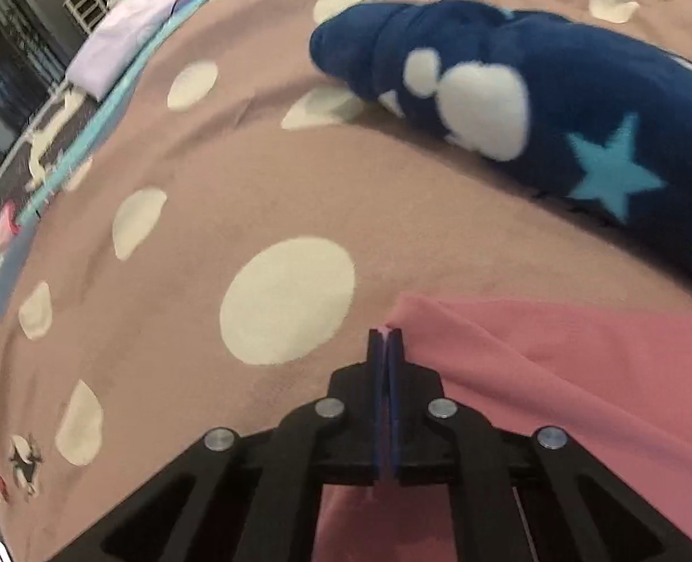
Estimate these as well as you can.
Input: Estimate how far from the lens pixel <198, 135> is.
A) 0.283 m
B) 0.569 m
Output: A)
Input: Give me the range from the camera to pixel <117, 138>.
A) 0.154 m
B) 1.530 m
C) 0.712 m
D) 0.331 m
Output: D)
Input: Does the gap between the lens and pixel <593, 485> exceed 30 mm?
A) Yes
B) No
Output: A)
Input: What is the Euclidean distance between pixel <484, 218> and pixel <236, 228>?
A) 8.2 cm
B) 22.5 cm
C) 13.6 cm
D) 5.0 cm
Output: C)
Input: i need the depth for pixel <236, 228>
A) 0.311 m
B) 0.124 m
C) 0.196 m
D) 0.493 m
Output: C)
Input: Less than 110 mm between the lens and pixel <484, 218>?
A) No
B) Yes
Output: A)
